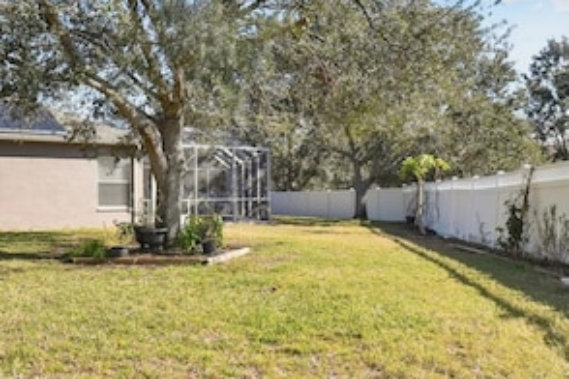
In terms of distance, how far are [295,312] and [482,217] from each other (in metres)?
10.1

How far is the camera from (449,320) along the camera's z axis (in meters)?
6.06

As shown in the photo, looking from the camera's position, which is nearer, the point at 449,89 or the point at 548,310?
the point at 548,310

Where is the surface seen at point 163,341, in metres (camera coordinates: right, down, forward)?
(-0.95, 1.19, 5.00)

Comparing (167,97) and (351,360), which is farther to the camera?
(167,97)

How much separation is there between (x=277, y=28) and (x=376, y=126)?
427 centimetres

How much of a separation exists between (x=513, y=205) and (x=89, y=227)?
10796 mm

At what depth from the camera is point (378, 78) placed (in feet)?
35.5

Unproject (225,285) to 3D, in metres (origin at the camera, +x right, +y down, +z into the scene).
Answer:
(-0.70, 1.11, 7.53)

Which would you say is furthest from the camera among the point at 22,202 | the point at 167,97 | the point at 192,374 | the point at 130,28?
the point at 22,202

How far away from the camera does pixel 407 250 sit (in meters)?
12.8

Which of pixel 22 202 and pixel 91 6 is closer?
pixel 91 6

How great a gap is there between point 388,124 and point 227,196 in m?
10.8

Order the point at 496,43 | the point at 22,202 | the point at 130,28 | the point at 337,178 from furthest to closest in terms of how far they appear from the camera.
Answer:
the point at 337,178 → the point at 496,43 → the point at 22,202 → the point at 130,28

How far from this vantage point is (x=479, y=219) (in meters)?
15.6

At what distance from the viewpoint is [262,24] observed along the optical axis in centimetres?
985

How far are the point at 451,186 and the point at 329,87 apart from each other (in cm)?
834

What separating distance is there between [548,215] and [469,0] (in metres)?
3.61

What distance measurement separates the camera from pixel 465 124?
87.4 feet

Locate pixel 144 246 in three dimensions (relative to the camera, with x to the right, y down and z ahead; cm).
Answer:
(-230, 94, 1044)

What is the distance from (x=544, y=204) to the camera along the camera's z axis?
11.5 meters

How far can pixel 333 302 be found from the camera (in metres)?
6.50

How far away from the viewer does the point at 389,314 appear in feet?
20.1
